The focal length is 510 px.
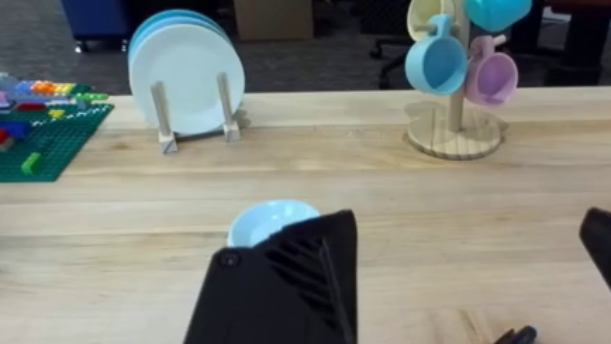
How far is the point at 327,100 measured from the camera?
648mm

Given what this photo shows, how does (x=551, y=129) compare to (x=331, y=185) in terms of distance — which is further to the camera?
(x=551, y=129)

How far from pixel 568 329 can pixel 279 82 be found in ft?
8.36

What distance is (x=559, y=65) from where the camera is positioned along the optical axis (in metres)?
1.50

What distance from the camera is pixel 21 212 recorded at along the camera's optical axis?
0.50 meters

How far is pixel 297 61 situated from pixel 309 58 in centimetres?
7.6

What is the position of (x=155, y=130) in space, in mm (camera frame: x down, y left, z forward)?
(-47, 171, 611)

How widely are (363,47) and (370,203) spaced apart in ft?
9.22

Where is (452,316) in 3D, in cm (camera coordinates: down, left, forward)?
(10.3, -10.6, 35.7)

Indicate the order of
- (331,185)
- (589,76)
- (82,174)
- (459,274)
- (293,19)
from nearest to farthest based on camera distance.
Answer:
(459,274), (331,185), (82,174), (589,76), (293,19)

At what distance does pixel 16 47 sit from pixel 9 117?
10.290ft

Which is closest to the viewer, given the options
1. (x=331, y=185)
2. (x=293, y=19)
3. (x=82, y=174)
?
(x=331, y=185)

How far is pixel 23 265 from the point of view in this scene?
17.23 inches

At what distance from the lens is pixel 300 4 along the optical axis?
124.40 inches

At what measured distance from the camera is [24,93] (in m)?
0.57

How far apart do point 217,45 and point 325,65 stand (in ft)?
8.03

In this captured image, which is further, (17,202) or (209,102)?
(209,102)

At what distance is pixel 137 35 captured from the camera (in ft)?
1.85

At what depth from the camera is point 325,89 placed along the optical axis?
2.70 meters

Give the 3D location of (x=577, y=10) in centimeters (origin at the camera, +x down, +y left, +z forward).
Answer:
(-42.6, -71.8, 130.3)

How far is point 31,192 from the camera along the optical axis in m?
0.52

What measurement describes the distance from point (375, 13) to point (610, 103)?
2.68 m
